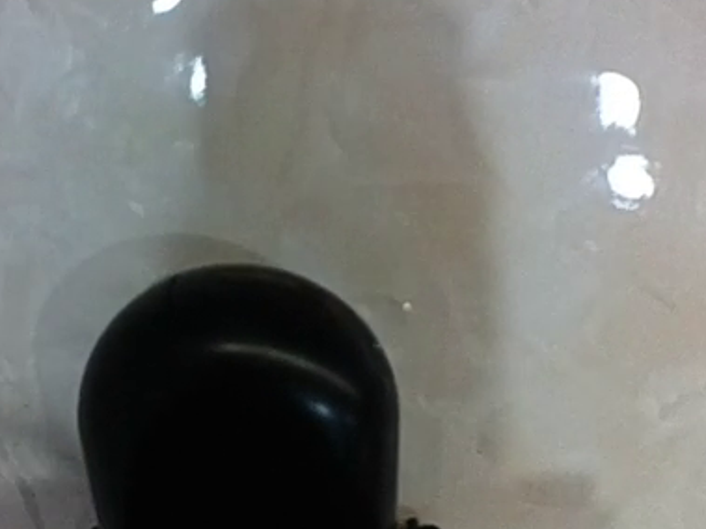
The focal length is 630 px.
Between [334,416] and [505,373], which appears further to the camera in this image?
[505,373]

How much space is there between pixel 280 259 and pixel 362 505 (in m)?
0.034

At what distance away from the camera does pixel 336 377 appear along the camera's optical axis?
0.072 m

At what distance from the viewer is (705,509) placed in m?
0.107

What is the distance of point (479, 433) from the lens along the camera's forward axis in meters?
0.095

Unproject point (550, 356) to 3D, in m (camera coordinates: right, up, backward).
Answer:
(0.030, -0.014, -0.093)

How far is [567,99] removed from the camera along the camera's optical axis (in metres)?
0.084

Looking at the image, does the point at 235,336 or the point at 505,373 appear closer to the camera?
the point at 235,336

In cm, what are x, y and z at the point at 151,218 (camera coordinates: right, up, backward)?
(-2.6, 0.6, -8.1)

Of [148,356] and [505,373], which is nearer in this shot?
[148,356]

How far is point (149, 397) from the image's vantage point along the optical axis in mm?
69

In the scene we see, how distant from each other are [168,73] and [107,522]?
5.9cm

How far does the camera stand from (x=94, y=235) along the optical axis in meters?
0.080

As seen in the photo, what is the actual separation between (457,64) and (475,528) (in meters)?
0.073

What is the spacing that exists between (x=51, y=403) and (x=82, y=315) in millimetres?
16

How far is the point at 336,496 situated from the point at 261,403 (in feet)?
0.050

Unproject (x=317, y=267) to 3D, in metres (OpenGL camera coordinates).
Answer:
(-0.005, 0.000, -0.085)

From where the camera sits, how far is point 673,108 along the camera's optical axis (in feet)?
0.282

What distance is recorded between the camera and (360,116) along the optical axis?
81 millimetres

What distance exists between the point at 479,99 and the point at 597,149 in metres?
0.019

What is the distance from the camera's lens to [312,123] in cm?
8.0
